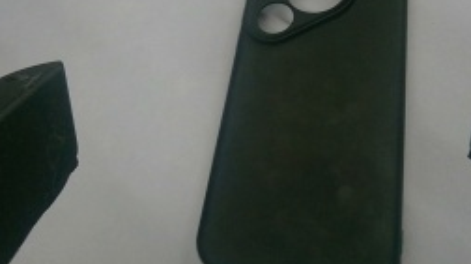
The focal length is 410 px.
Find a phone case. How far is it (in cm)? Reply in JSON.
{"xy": [311, 130], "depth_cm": 16.9}
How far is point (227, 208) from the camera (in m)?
0.163
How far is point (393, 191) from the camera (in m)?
0.152
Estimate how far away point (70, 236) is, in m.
0.184
